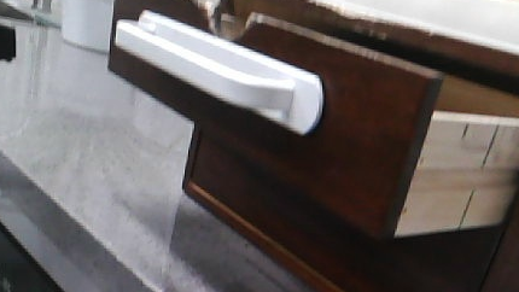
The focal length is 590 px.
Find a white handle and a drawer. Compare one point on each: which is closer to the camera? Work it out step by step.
White handle: at (226, 70), depth ≈ 30.3 cm
Drawer: at (406, 140), depth ≈ 26.2 cm
Depths: 26.2 < 30.3
Answer: drawer
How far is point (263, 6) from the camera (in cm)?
49.5
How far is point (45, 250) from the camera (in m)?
0.536
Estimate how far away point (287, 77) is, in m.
0.302
